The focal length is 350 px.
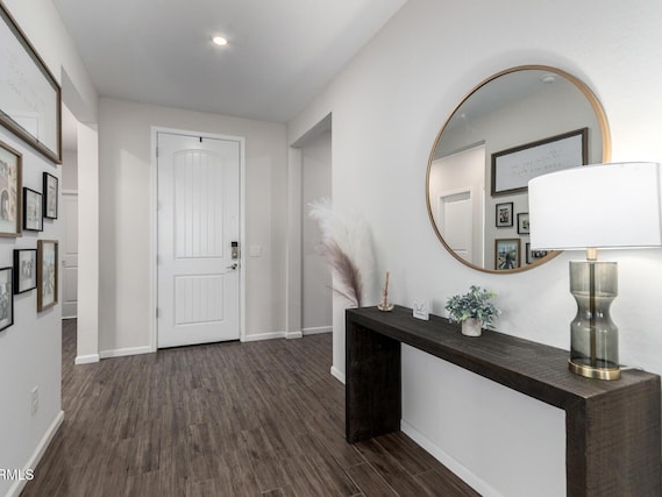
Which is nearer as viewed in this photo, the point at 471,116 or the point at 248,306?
the point at 471,116

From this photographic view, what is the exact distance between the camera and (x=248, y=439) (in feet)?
6.79

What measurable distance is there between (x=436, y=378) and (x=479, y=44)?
1.72 m

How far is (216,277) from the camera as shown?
4.01 metres

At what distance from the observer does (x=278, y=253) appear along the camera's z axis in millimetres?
4310

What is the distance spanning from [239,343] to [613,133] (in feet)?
12.5

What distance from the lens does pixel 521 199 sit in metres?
1.45

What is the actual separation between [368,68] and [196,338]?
3.28 metres

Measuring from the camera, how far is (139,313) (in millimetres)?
3631

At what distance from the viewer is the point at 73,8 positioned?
2.16 m

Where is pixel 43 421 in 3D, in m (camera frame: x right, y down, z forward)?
(-1.64, 0.99, 1.93)

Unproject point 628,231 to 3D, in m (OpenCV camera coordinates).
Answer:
(0.77, -0.05, 0.91)

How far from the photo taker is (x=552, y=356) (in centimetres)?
124

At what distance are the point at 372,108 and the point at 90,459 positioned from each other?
277 cm

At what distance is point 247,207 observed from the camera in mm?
4130

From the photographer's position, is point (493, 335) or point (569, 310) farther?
point (493, 335)

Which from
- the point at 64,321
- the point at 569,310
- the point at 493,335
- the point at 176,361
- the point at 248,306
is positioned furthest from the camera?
the point at 64,321

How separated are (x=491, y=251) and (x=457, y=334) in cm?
40

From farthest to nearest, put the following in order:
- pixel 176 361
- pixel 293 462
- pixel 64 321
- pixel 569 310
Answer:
pixel 64 321
pixel 176 361
pixel 293 462
pixel 569 310

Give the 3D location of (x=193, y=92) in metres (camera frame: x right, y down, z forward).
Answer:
(-1.36, -1.54, 3.38)

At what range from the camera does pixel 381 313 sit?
203 cm

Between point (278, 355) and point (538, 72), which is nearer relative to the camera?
point (538, 72)

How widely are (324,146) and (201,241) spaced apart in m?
1.96
